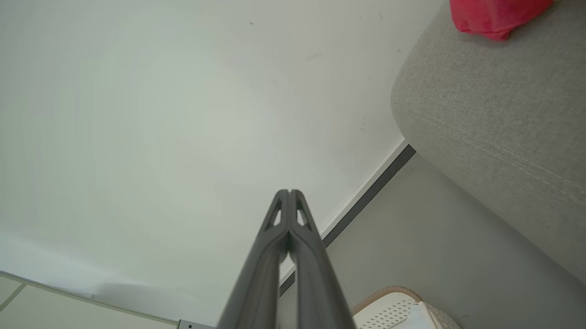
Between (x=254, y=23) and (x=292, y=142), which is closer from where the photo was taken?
(x=254, y=23)

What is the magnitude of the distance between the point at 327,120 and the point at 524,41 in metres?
0.473

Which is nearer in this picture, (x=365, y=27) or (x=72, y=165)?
(x=365, y=27)

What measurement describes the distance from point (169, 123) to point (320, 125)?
41.9cm

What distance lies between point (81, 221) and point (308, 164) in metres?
0.806

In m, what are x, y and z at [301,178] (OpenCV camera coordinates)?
(0.032, -0.014, 0.724)

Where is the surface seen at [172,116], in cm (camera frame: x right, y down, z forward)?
(-31.9, -18.0, 59.8)

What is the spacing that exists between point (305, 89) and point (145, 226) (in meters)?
0.712

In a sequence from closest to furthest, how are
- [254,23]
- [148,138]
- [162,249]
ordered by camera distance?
[254,23], [148,138], [162,249]

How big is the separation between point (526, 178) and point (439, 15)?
0.891 feet

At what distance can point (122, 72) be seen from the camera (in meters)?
0.533

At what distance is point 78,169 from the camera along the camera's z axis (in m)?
0.651

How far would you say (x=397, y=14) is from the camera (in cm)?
51.1

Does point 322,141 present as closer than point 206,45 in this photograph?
No

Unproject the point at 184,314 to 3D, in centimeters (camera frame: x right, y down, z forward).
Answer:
(-51.3, 64.0, 106.1)

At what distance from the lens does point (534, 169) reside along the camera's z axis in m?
0.163

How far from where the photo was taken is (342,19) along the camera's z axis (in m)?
0.512

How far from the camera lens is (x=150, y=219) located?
0.765 m

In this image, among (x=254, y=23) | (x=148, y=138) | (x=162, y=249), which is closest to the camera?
(x=254, y=23)

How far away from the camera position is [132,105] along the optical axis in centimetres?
57.4

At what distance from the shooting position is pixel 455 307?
1.438 feet

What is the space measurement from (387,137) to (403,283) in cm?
41.2

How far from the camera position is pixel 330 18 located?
1.670 feet
